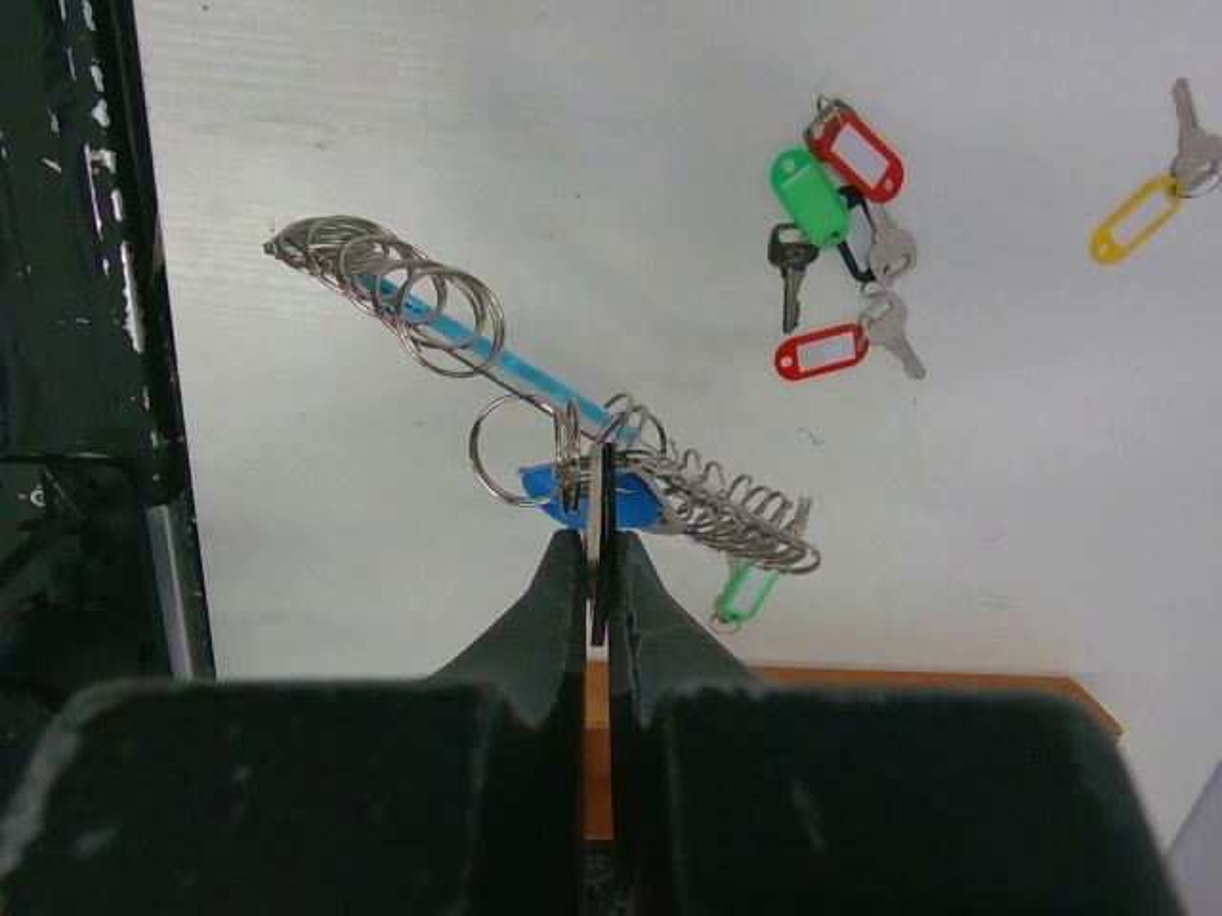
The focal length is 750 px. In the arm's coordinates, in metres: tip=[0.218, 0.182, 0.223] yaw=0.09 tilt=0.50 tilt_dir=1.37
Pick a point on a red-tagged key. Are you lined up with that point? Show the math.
Red-tagged key: pixel (825, 352)
Where the gripper would land: (530, 310)
Gap right in the image ≈ 0.145 m
Gap up in the image ≈ -0.024 m
Image right, in the arm's axes = (cos(yaw), sin(yaw)) = (cos(0.09), sin(0.09)) = (0.996, 0.090)
Image up, in the arm's axes = (-sin(yaw), cos(yaw)) = (-0.090, 0.996)
Move = gap right × image right + gap up × image up = 0.145 × (0.996, 0.090) + (-0.024) × (-0.090, 0.996) = (0.147, -0.011) m
Target = tip + move = (0.218, 0.182) + (0.147, -0.011) = (0.365, 0.171) m
Distance to move = √(0.147² + (-0.011)²) = 0.147 m
Lined up (within 0.02 m)? 0.147 ≥ 0.02, so no
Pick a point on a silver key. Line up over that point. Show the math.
Silver key: pixel (884, 319)
Where the gripper would land: (530, 310)
Gap right in the image ≈ 0.175 m
Gap up in the image ≈ -0.009 m
Image right, in the arm's axes = (cos(yaw), sin(yaw)) = (cos(0.09), sin(0.09)) = (0.996, 0.090)
Image up, in the arm's axes = (-sin(yaw), cos(yaw)) = (-0.090, 0.996)
Move = gap right × image right + gap up × image up = 0.175 × (0.996, 0.090) + (-0.009) × (-0.090, 0.996) = (0.175, 0.007) m
Target = tip + move = (0.218, 0.182) + (0.175, 0.007) = (0.393, 0.189) m
Distance to move = √(0.175² + 0.007²) = 0.175 m
Already lined up (within 0.02 m)? 0.175 ≥ 0.02, so no
